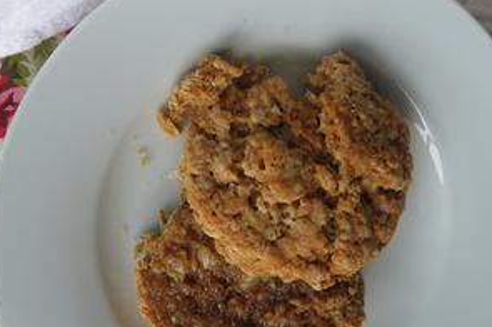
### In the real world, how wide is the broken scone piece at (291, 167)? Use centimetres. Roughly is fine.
Something like 7 centimetres.

